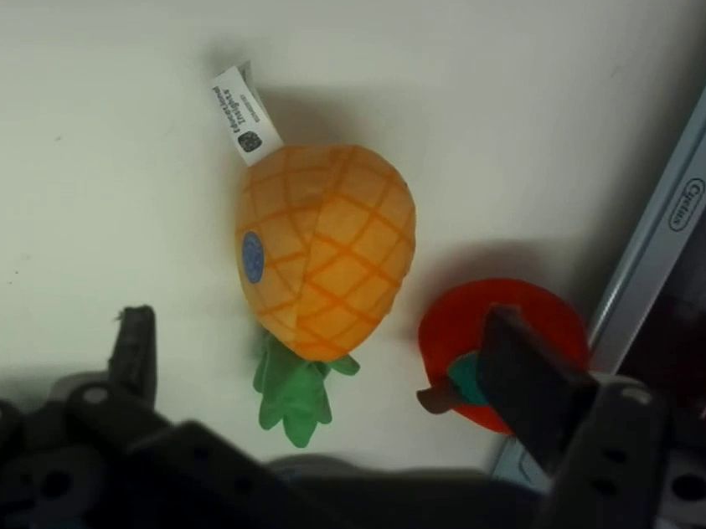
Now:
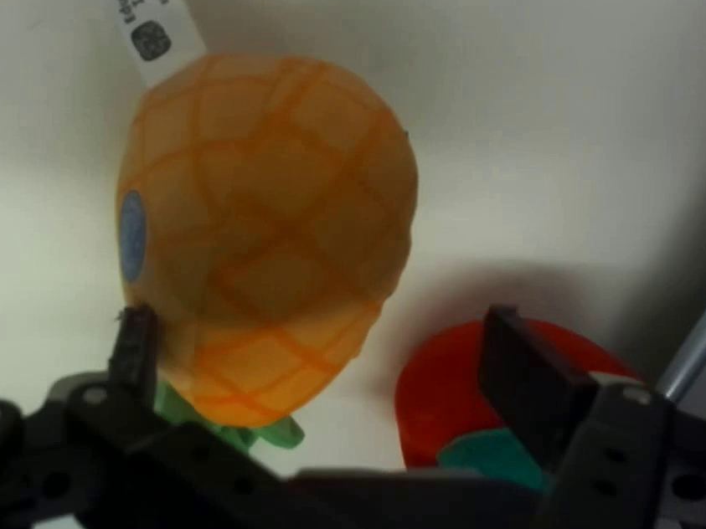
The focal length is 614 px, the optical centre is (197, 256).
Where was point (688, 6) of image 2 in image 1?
[587, 68]
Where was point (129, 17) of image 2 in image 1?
[236, 130]
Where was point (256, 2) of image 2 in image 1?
[306, 100]
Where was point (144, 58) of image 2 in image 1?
[245, 150]
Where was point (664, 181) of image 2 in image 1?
[590, 177]
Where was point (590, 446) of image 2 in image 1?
on the gripper
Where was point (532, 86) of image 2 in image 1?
[489, 128]
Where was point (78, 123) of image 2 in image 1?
[199, 184]
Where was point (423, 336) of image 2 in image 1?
[435, 296]
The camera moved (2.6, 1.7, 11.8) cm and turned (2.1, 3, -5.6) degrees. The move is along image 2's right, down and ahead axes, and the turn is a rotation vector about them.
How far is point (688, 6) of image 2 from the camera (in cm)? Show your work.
In image 1: (587, 68)
Lens distortion: small
With the camera's turn undone = (587, 68) rotated by (-2.1, -3, 5.6) degrees = (555, 133)
Parallax in x = 555 - 688 = -133 px
Pixels from centre = 555 - 197 = 358 px
Depth = (focal length * move right - pixels from centre * move ahead) / parallax = (614 * 2.6 - 358 * 11.8) / (-133) = (1596.4 - 4224.4) / (-133) = -2628 / (-133) = 19.8 cm
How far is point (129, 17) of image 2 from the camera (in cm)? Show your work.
In image 1: (236, 130)
Lens distortion: small
With the camera's turn undone = (236, 130) rotated by (-2.1, -3, 5.6) degrees = (215, 156)
Parallax in y = 156 - 17 = 139 px
Pixels from centre = 156 - 256 = -100 px
Depth = (focal length * move down - pixels from centre * move ahead) / parallax = (614 * 1.7 - (-100) * 11.8) / 139 = (1043.8 - (-1180)) / 139 = 2223.8 / 139 = 16.0 cm
